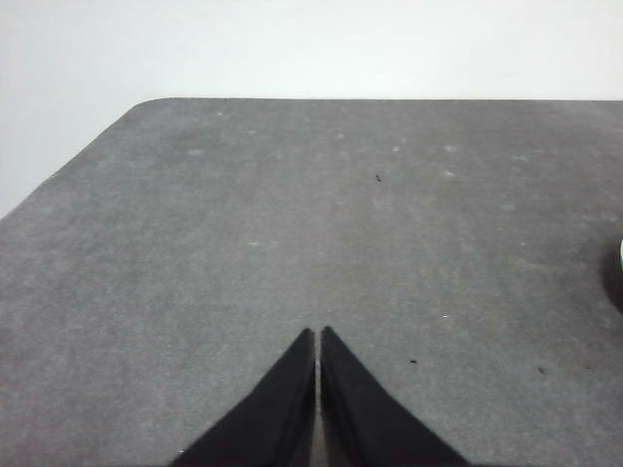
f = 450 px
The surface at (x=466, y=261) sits 13.6 inches from the camera.
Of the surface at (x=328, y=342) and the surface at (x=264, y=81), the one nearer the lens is the surface at (x=328, y=342).
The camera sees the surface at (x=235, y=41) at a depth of 25.3 inches.
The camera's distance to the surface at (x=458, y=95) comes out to 26.9 inches.
